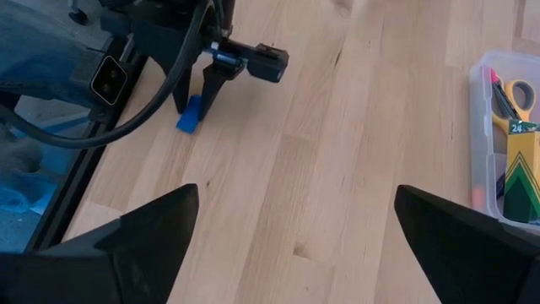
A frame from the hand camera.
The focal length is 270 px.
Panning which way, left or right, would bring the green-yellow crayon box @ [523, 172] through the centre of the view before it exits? right
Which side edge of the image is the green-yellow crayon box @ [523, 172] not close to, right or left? left
